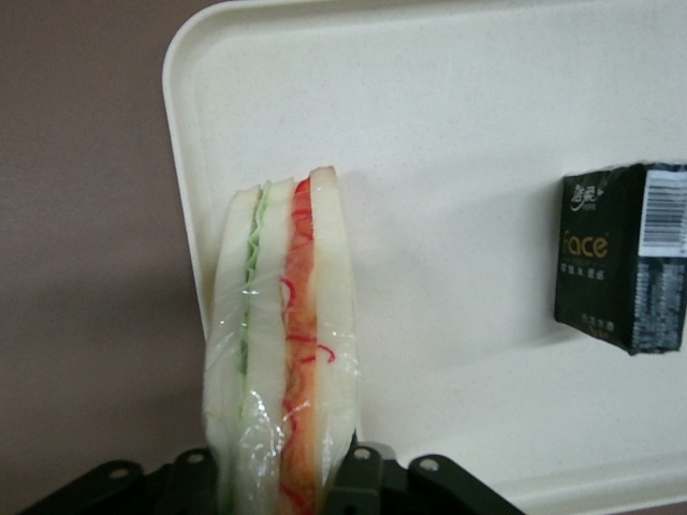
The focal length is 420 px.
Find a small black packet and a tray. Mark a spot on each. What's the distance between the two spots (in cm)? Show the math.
Small black packet: pixel (624, 259), depth: about 16.3 cm
Tray: pixel (483, 162), depth: about 20.7 cm
Difference across the image: about 6.4 cm
Depth difference = 20.7 - 16.3 = 4.4 cm
Distance = sqrt(difference across the image^2 + depth difference^2) = sqrt(6.4^2 + 4.4^2) = 7.8 cm
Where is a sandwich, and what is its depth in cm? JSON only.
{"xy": [281, 355], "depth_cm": 11.8}
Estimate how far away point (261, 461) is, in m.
0.105
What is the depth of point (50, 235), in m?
0.198
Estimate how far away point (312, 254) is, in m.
0.133
